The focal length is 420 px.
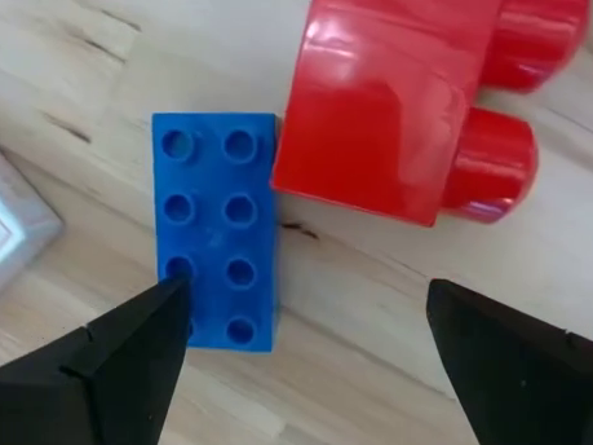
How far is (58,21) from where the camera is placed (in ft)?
0.382

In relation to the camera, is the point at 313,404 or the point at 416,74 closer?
the point at 416,74

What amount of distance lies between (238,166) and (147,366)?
50mm

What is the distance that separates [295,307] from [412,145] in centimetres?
6.4

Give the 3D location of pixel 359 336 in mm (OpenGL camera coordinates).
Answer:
(19, -35, -130)

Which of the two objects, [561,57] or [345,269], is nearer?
[561,57]

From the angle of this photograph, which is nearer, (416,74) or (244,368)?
(416,74)

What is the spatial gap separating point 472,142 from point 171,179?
70 mm

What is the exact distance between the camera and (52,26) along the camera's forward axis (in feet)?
0.383

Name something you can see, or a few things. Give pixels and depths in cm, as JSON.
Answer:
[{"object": "blue brick", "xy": [216, 239], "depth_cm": 10.6}, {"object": "larger red brick", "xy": [414, 97], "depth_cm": 8.6}]

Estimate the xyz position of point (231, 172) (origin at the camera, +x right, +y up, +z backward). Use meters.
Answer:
(-0.016, 0.012, -0.102)

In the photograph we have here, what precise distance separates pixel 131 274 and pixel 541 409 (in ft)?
0.364

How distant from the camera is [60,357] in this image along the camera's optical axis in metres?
0.061

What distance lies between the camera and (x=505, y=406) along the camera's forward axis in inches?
3.10

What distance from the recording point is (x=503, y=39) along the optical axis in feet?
0.287

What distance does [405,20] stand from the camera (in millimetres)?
83

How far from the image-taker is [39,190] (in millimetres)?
127

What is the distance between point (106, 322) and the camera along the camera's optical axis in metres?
0.074
